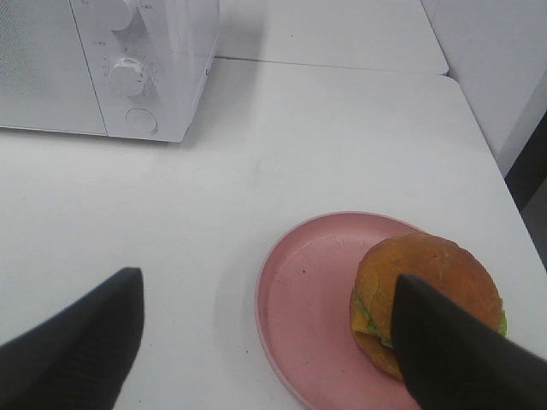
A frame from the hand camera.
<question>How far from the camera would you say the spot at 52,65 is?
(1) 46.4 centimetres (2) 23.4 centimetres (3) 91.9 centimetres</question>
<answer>(1)</answer>
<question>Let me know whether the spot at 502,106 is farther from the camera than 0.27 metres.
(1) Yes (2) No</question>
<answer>(1)</answer>
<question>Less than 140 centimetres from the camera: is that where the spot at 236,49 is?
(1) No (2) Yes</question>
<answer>(2)</answer>
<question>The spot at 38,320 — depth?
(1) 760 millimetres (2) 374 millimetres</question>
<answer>(2)</answer>
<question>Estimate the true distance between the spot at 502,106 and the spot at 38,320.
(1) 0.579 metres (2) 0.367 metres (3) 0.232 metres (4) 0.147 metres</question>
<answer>(1)</answer>
